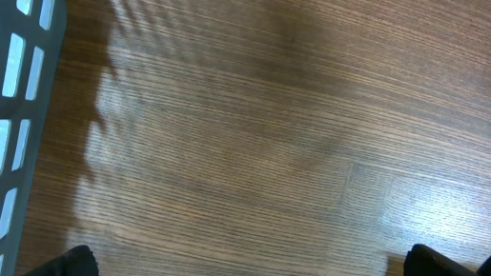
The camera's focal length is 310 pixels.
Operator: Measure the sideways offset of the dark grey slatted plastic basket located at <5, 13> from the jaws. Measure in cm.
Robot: left by 10.6
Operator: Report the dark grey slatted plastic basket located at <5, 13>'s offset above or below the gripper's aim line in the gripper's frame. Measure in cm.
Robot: up by 6.8
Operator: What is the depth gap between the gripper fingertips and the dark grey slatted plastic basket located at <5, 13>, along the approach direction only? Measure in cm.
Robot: 7.4
